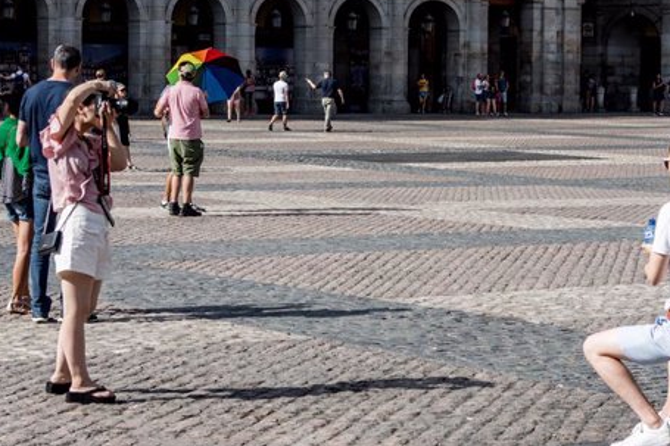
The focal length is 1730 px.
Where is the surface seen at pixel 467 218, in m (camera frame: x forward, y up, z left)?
(18.58, 0.05, -1.42)

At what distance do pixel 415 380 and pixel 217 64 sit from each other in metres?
14.7

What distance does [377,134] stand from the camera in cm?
3962

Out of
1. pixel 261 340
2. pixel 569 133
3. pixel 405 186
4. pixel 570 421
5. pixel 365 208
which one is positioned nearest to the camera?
pixel 570 421

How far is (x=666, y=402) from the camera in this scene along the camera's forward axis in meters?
8.14

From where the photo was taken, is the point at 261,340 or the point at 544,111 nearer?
the point at 261,340

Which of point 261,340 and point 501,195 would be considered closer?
point 261,340

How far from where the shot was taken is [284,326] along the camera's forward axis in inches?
433

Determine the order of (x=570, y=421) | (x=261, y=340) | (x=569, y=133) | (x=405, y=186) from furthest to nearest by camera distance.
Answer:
(x=569, y=133), (x=405, y=186), (x=261, y=340), (x=570, y=421)

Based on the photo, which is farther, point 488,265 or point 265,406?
point 488,265

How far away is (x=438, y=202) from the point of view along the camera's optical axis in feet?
68.0

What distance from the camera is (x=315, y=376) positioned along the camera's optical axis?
9308 mm

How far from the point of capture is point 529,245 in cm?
1590

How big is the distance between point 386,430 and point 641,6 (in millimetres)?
56882

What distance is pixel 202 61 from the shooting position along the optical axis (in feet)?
76.1

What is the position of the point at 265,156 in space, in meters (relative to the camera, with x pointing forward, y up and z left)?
(29.99, 1.15, 1.20)

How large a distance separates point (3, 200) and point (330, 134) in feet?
88.4

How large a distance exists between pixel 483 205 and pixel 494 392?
451 inches

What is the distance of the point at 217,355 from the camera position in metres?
9.95

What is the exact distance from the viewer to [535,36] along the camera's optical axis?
5847 centimetres

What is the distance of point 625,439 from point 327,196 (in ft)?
45.2

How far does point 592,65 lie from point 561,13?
6210mm

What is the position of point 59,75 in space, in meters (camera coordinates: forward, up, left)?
(10.14, 0.86, 1.61)
